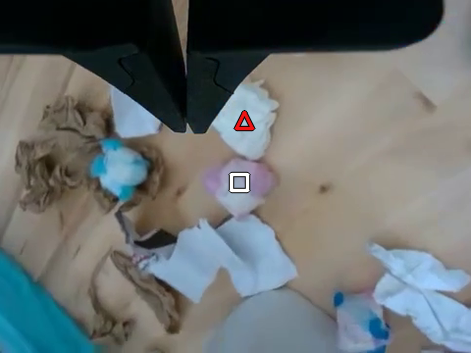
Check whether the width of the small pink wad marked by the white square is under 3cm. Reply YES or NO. NO
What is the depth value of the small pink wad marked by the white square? approximately 26.5cm
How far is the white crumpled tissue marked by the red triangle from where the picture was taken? approximately 25.3cm
